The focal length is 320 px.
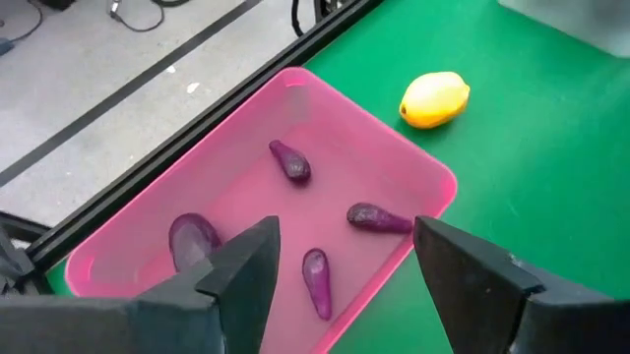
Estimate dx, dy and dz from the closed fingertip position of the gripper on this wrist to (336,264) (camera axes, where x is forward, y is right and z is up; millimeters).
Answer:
(178, 6, -57)

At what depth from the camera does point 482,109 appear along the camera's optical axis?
0.339 m

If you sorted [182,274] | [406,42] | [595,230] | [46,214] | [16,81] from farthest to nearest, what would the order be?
1. [16,81]
2. [46,214]
3. [406,42]
4. [595,230]
5. [182,274]

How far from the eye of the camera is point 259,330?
0.276 ft

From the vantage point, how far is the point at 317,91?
29.8cm

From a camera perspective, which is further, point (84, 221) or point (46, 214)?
point (46, 214)

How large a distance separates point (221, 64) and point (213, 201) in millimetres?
1397

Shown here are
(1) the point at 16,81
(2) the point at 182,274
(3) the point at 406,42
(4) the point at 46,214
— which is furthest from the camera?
(1) the point at 16,81

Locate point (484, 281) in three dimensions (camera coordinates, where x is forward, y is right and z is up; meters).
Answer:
(0.068, 0.036, -0.022)

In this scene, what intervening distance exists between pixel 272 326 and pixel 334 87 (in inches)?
10.17

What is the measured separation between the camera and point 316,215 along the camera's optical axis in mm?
306

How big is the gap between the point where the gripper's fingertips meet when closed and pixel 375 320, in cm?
19.0

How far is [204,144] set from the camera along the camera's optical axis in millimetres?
274

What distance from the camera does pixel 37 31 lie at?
1.753 m

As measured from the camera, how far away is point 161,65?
5.160ft

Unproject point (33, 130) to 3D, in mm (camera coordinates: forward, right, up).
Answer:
(1484, -1336, 235)

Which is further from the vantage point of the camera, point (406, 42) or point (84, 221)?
point (406, 42)

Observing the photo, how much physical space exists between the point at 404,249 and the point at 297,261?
95mm

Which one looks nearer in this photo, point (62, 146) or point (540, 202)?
point (540, 202)

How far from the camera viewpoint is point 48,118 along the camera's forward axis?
4.934ft

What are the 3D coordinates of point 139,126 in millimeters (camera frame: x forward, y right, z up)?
(1435, -808, 244)

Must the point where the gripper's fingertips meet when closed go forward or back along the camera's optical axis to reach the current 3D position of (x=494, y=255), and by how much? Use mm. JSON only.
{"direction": "back", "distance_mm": 36}

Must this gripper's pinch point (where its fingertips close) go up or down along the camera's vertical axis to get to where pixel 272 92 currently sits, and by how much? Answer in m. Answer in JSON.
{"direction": "up", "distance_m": 0.101}

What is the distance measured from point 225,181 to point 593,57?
425 millimetres

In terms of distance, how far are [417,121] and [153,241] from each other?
277 millimetres

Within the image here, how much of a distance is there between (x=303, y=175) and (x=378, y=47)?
0.643ft

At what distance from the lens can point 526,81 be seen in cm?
34.9
